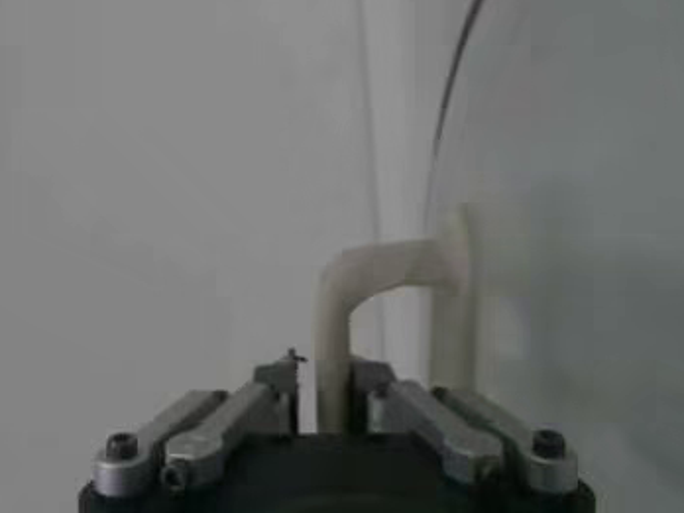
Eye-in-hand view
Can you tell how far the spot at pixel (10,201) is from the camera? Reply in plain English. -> Its depth is about 45.4 centimetres.
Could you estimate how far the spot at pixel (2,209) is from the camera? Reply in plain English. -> Somewhere near 45.2 centimetres.
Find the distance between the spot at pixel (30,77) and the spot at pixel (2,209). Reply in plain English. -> ~9.9 centimetres
